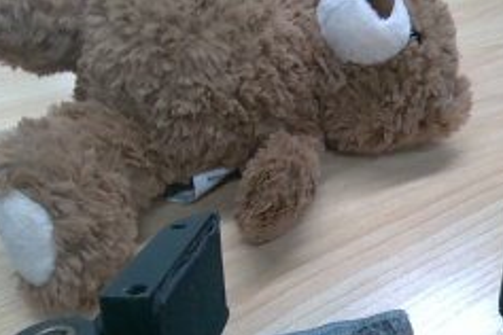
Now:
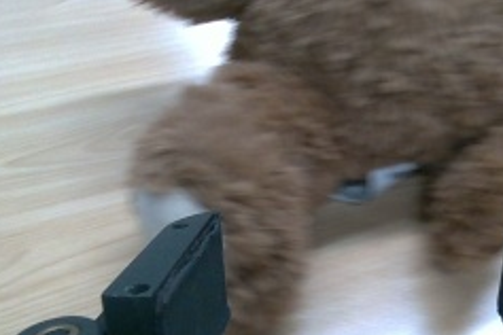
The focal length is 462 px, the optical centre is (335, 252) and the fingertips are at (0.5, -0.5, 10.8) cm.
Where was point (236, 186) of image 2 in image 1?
[62, 184]
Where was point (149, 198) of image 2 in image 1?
out of view
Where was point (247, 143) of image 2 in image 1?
[72, 155]
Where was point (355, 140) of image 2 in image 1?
[162, 152]
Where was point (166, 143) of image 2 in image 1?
[5, 158]
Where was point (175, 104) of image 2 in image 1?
[13, 132]
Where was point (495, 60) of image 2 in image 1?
[258, 88]
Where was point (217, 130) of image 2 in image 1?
[47, 148]
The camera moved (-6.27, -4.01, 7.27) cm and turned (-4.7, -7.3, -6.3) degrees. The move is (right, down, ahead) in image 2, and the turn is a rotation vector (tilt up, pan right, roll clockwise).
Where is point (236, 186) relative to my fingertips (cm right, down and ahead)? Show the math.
Same point in image 1: (62, 184)
Lens distortion: small
Without the rotation = (62, 184) rotated by (4.7, 7.3, 6.3) degrees = (143, 125)
Shift in x = 143 - 236 = -93 px
Pixels from centre = 143 - 335 = -192 px
Depth = (focal length × move right - pixels from centre × move ahead) / shift = (462 × (-6.27) - (-192) × 7.27) / (-93) = (-2896.74 - (-1395.84)) / (-93) = -1500.9 / (-93) = 16.1 cm
Right of the camera = (x - centre x) × depth / focal length = (236 - 335) × 16.1 / 462 = -3.5 cm
Down from the camera = (y - centre y) × depth / focal length = (186 - 252) × 16.1 / 462 = -2.3 cm
From the fingertips = (right, down, depth) - fingertips = (-3.5, -2.3, 16.1) - (0.5, -0.5, 10.8) = (-4.0, -1.8, 5.3) cm
Would closing now pinch that exact spot? no
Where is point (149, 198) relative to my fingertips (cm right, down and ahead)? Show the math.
Same point in image 1: out of view, so can't triangulate
Depth by eye ≈ 15.1 cm
Right of the camera = (x - centre x) × depth / focal length = (149 - 335) × 15.1 / 462 = -6.1 cm
Down from the camera = (y - centre y) × depth / focal length = (198 - 252) × 15.1 / 462 = -1.8 cm
From the fingertips = (right, down, depth) - fingertips = (-6.1, -1.8, 15.1) - (0.5, -0.5, 10.8) = (-6.6, -1.3, 4.3) cm
Would closing now pinch that exact spot? no
